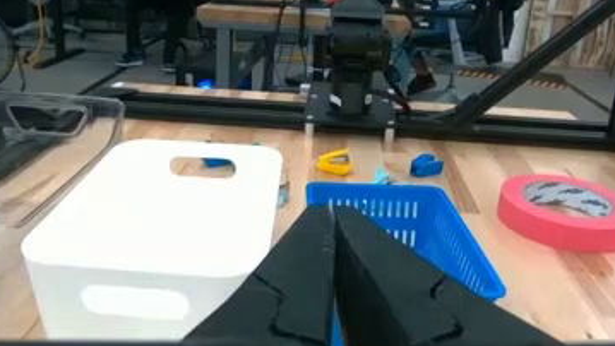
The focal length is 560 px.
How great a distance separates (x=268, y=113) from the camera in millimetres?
789

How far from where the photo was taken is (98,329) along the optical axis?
314 millimetres

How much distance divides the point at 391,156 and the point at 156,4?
10.507 ft

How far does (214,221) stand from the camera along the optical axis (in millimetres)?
495

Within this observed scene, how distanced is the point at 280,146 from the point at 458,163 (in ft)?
0.735

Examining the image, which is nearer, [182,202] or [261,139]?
[182,202]

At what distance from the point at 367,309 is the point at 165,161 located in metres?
0.418

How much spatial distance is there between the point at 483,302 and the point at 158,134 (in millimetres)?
695

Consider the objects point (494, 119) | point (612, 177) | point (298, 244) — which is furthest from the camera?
point (494, 119)

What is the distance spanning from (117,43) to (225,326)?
455.3 cm

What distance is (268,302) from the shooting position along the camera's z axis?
6.8 cm

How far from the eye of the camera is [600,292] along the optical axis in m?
0.458

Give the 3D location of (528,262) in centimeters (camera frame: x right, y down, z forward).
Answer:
(18.9, 7.7, 49.2)

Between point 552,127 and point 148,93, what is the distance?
601 mm

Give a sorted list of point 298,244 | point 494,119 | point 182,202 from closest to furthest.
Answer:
point 298,244
point 182,202
point 494,119

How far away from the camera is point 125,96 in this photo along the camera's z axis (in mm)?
829

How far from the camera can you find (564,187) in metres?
0.581

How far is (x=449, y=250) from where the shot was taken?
1.408 ft

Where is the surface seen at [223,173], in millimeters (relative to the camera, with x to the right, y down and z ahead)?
(-79, 0, 518)

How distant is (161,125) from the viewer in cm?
76.4

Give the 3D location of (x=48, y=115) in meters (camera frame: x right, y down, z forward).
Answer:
(-0.329, -0.073, 0.684)

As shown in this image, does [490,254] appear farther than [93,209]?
Yes

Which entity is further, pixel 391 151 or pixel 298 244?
pixel 391 151
